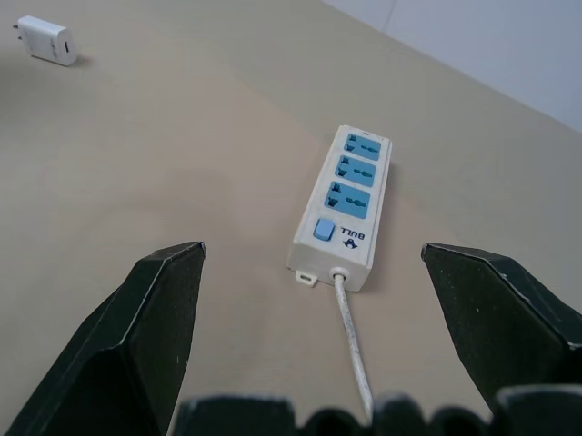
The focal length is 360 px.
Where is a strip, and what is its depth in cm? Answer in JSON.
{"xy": [343, 203], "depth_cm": 27.0}
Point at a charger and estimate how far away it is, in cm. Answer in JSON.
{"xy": [45, 40], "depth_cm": 37.9}
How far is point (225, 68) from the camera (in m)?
0.476
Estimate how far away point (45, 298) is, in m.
0.215
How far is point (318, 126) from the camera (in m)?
0.421
